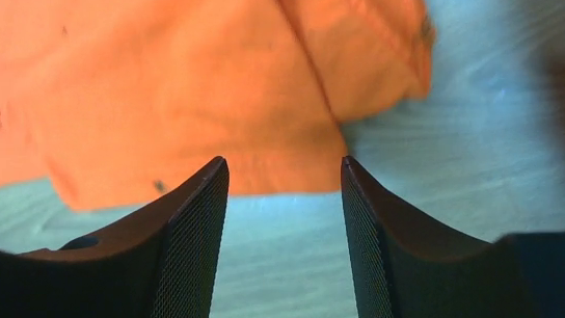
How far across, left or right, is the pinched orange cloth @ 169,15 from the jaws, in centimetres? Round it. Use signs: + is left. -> +5
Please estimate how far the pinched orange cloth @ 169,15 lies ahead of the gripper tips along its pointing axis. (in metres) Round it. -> 0.07
